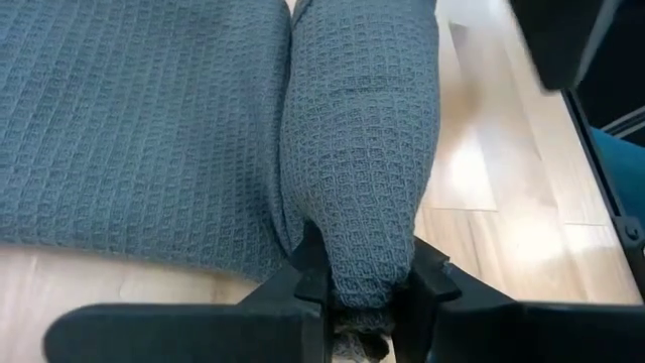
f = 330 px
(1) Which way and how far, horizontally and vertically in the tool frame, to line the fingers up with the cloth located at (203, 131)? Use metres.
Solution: It's 0.058m left and 0.032m up in the gripper's frame.
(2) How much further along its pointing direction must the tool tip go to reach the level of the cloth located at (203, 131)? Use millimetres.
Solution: Around 30mm forward.
